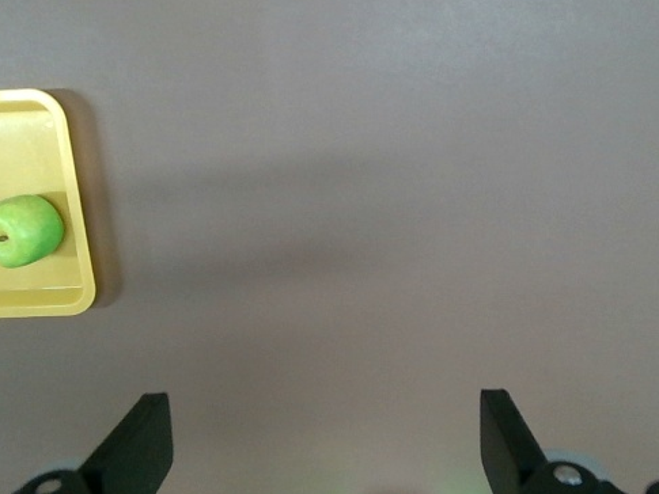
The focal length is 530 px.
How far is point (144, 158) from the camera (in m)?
0.600
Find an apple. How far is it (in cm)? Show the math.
Location: (18, 232)
Edges: (4, 200), (35, 261)
Apparent size = √((35 − 4)² + (261 − 200)²) = 68 px
Physical size ≈ 7.2 cm
Distance = focal length × physical size ÷ apparent size = 530 × 7.2 ÷ 68 = 56.1 cm
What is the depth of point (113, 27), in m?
0.568
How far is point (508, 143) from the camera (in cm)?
58.0
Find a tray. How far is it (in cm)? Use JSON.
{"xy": [75, 289], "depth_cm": 62.9}
